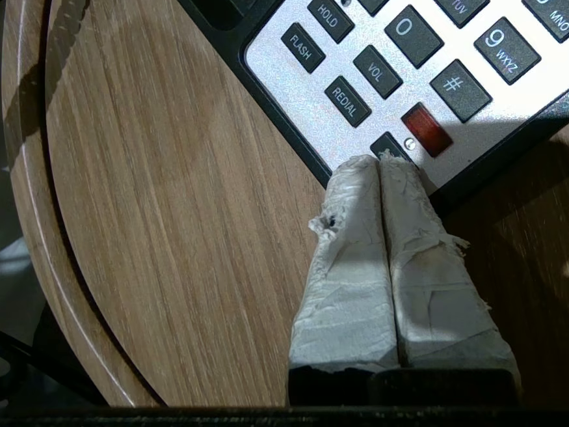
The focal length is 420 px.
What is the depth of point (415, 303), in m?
0.079
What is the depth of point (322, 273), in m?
0.085
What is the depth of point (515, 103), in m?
0.110
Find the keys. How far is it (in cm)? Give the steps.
Position in the image: (417, 30)
Endpoints: (396, 17), (430, 56)
Size in the image = sqrt((430 - 396)^2 + (56 - 17)^2) = 52 px
Actual size: about 1.5 cm
Depth = focal length * actual size / size in the image = 420 * 1.5 / 52 = 12.1 cm
